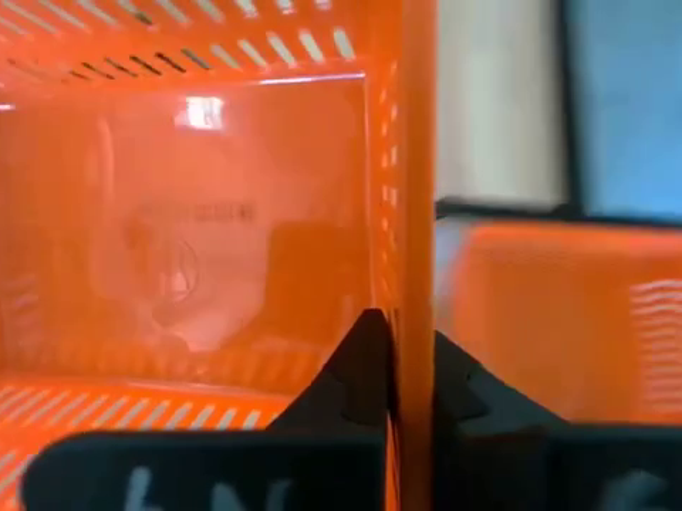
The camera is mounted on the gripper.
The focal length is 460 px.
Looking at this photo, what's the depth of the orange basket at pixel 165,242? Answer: 19.8cm
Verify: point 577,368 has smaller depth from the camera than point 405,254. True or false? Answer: False
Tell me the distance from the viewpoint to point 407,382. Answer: 6.9cm
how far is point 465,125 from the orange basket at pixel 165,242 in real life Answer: 33.0cm
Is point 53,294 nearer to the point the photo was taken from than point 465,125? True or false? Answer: True
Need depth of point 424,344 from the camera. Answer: 6.8cm
